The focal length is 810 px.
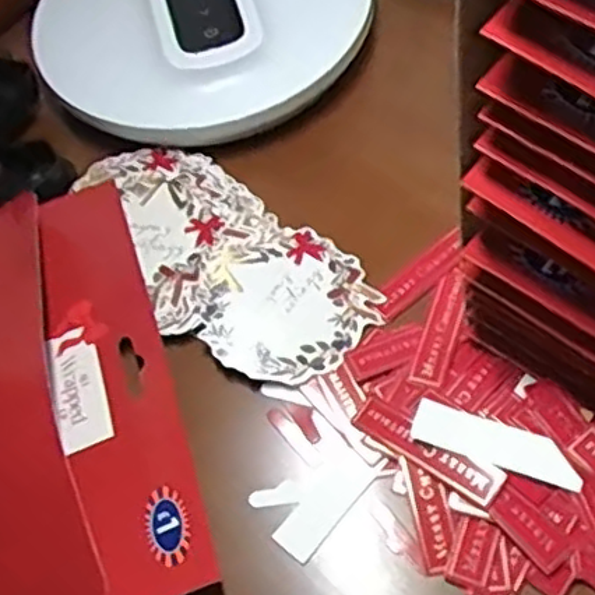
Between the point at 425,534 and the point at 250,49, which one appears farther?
the point at 250,49

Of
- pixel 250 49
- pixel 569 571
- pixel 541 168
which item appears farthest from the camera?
pixel 250 49

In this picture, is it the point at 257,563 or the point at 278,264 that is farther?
the point at 278,264

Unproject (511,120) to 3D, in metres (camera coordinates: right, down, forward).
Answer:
(0.058, -0.048, 0.223)

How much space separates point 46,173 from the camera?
0.369 meters

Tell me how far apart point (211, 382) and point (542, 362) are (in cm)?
12.7

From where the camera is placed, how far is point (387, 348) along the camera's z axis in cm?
31.7

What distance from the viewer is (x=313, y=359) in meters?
0.317

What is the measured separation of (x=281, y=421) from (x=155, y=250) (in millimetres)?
91

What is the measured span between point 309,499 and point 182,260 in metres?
0.113

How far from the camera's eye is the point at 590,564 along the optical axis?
0.868ft

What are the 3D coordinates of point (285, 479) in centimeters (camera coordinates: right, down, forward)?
(-0.4, 6.7, 29.8)

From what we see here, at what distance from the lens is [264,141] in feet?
1.260

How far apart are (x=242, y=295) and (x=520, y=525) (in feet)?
0.449

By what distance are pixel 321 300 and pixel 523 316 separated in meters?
0.082

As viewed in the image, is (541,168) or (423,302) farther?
(423,302)

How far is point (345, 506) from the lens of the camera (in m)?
0.289

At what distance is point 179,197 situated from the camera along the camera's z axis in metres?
0.354

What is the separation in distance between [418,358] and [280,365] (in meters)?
0.053

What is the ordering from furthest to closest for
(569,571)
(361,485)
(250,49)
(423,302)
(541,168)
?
(250,49)
(423,302)
(361,485)
(569,571)
(541,168)

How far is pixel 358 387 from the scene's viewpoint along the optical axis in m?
0.309

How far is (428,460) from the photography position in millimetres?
286

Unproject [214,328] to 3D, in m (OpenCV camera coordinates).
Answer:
(-0.033, 0.013, 0.322)
